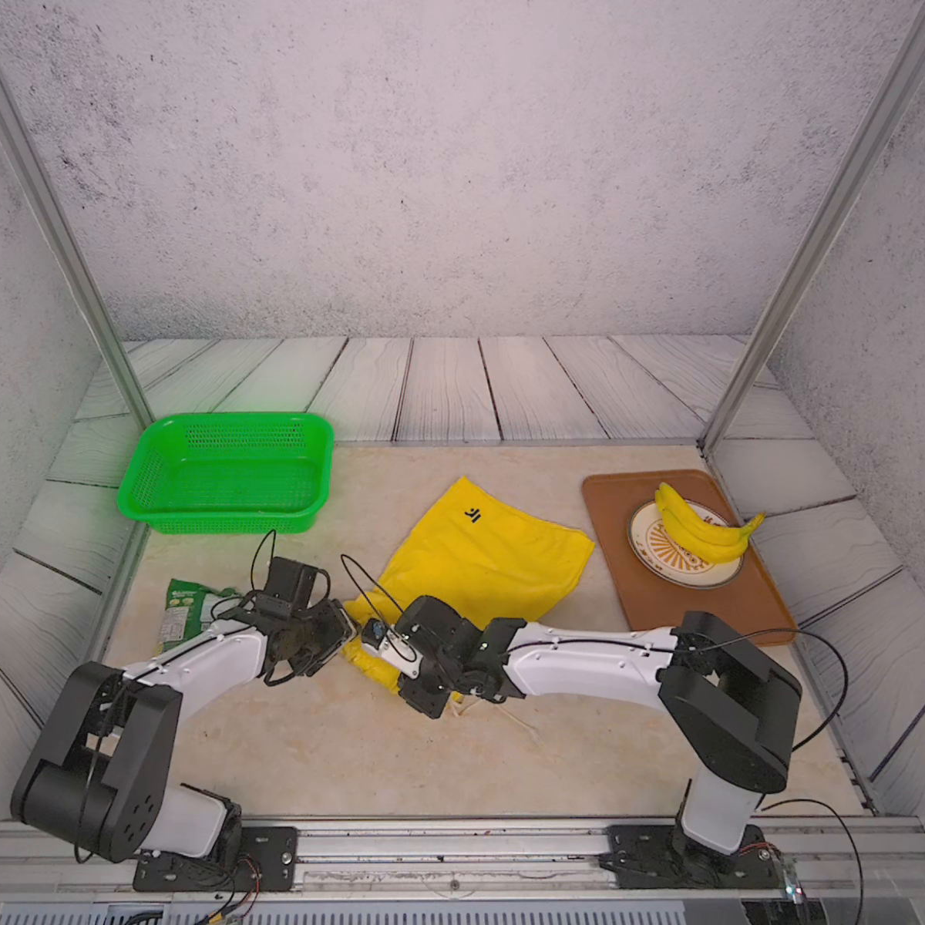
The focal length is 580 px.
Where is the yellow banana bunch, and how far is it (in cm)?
(727, 545), 100.6 cm
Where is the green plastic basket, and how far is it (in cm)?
(184, 473), 118.0 cm
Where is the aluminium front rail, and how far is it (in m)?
(819, 861), 0.754 m
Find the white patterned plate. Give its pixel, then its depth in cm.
(651, 542), 105.8 cm
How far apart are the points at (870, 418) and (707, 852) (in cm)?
64.6
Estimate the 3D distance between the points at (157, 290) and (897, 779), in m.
1.35
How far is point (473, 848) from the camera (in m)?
0.76
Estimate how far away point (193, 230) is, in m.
0.93
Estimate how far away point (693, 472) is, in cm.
117.8
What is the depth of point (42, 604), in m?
0.85
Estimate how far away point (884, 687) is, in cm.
82.7
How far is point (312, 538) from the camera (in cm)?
108.7
